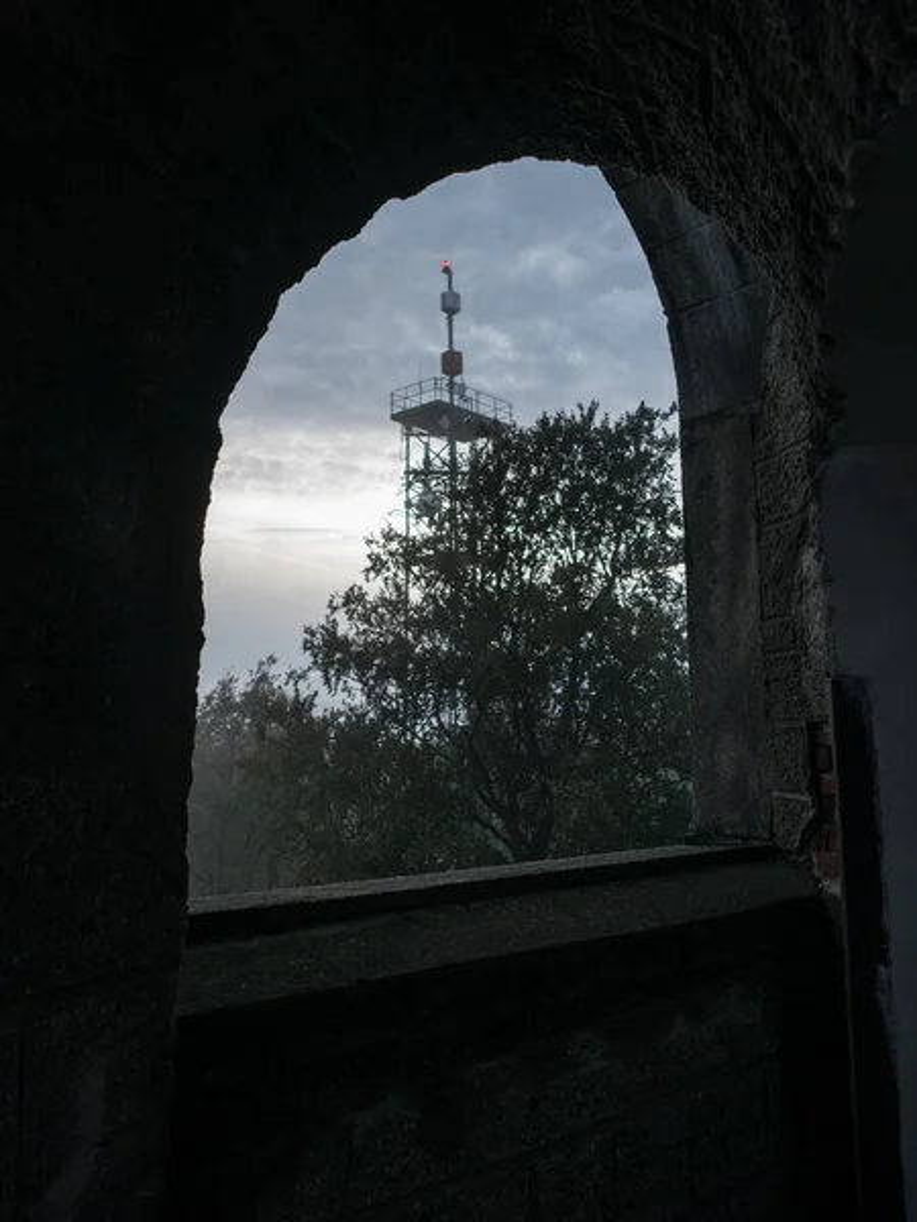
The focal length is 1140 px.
**I'm about to grab the weathered stone block near 722,624. How wide is it (feet)?**
0.6 feet

**What's the real length of the stone ledge near 473,921, longest dimension (feet)?**
3.9 feet

**Next: overall length of the weathered stone block near 722,624. [feet]**
3.6 feet

**The stone ledge near 473,921 to the weathered stone block near 722,624, how far (feet)?**
4.0 feet

**Say which is nearer to the lens: the weathered stone block near 722,624 or the stone ledge near 473,921.**
the stone ledge

